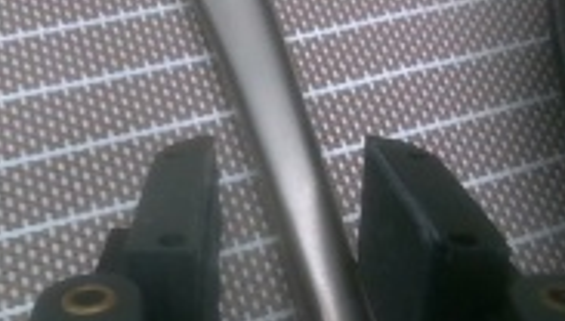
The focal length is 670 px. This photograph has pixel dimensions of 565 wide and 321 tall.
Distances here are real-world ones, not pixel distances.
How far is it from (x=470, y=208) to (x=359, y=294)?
0.079ft

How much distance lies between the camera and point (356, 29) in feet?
0.46

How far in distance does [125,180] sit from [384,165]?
4.9 centimetres

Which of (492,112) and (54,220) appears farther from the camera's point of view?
(492,112)

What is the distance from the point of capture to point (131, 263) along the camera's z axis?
0.07 metres

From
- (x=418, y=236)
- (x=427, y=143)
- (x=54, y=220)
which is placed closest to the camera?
(x=418, y=236)

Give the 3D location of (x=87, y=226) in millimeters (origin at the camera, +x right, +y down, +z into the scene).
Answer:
(-33, 11, 112)

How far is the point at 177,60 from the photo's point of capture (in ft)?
0.42

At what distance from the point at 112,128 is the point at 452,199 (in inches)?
2.52

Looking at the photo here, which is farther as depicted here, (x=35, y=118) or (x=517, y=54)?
(x=517, y=54)

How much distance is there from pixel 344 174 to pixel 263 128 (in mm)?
17

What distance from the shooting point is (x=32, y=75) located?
0.12 meters

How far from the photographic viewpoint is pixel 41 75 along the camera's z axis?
0.12 m

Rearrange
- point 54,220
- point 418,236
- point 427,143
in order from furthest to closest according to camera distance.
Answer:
1. point 427,143
2. point 54,220
3. point 418,236

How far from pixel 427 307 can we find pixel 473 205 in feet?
0.05

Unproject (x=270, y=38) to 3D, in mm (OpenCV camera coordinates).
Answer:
(-3, -24, 130)

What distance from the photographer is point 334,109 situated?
0.13 metres

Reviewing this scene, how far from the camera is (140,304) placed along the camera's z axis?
0.225 feet

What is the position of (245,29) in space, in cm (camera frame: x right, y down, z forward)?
(-0.7, -2.5, 12.9)

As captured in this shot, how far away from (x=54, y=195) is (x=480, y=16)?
0.312ft

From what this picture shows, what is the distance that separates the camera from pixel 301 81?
0.13m

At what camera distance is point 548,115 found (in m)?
0.14
